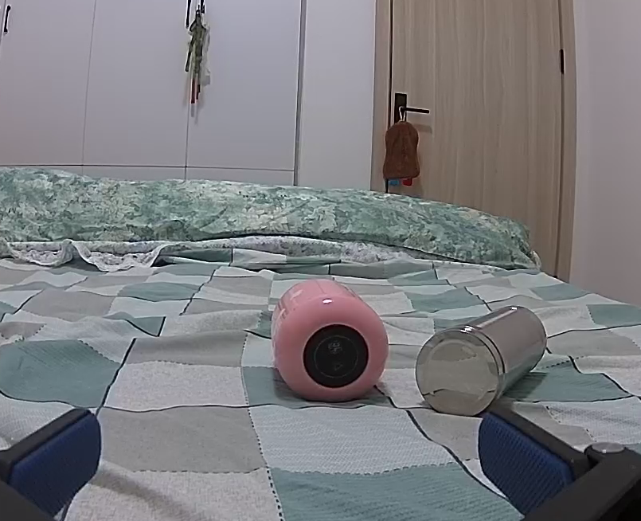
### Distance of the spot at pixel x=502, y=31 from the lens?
~232.0 cm

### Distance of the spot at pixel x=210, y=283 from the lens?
~87.8 cm

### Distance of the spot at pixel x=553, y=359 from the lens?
~51.3 cm

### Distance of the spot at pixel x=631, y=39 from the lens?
~199.0 cm

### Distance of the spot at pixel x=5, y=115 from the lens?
~213.2 cm

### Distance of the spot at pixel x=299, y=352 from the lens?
~39.6 cm

